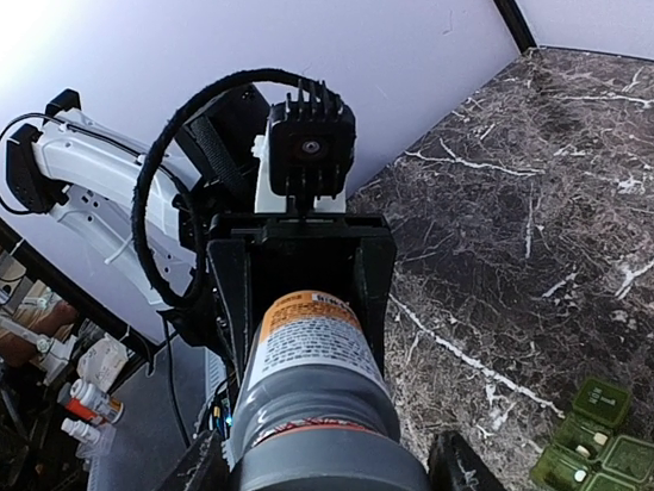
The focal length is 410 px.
How far does the camera sit from the containers seen at (585,448)? In m, please.
Answer:
0.225 meters
The spot at (359,483) — depth? In m, please.
Answer:
0.068 meters
From this vantage point, how far off is the spot at (444,138)? In m, please.
Answer:
0.647 meters
Find which of the spot at (502,190) and the spot at (250,207) lies farther from the camera.
Answer:
the spot at (502,190)
Give me the depth of the spot at (169,350). In m, please.
Answer:
0.738 meters
Check whether the distance from the camera to the spot at (301,204) exceeds 0.36 meters.
Answer:
no
